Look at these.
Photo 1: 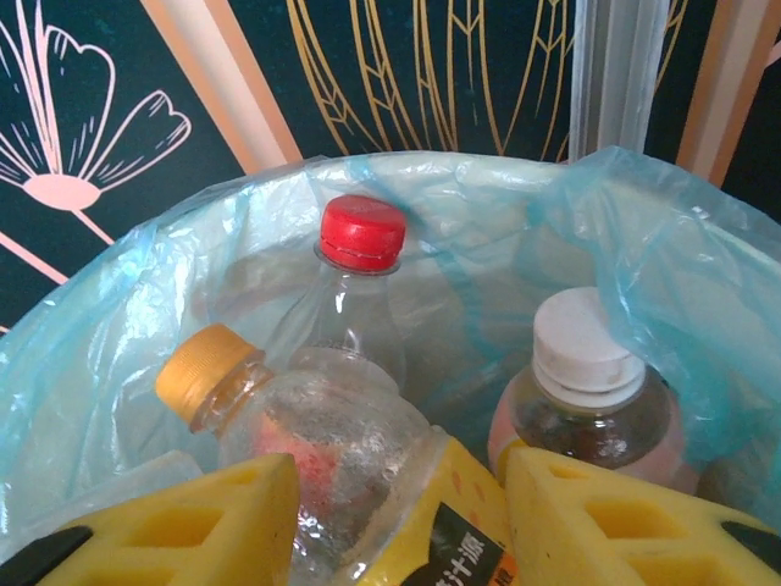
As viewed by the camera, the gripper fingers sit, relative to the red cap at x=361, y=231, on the right.
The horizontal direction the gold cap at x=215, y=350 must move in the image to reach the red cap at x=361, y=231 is right.
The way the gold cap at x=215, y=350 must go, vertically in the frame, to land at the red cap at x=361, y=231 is up.
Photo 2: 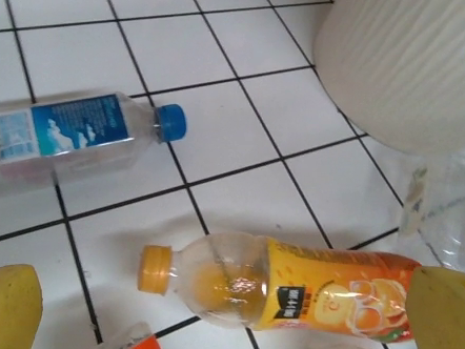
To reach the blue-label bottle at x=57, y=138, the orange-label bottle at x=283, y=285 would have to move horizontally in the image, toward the left.
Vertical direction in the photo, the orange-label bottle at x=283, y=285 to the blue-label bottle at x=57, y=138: up.
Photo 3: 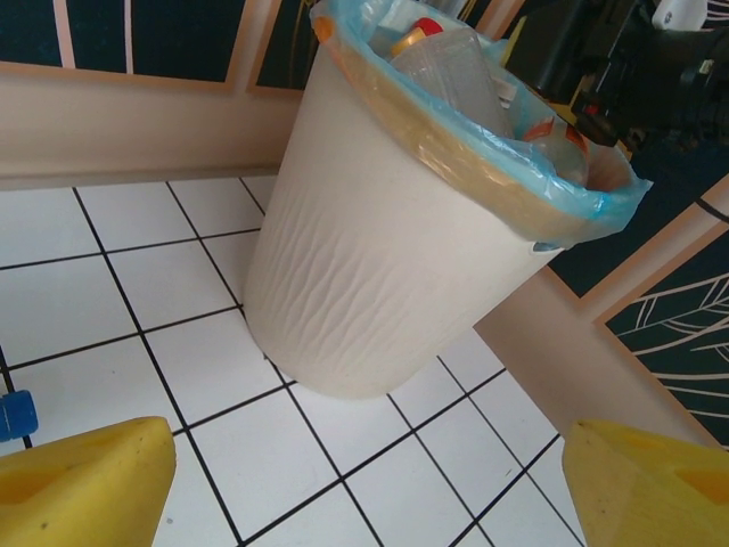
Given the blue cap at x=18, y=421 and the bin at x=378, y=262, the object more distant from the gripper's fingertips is the blue cap.
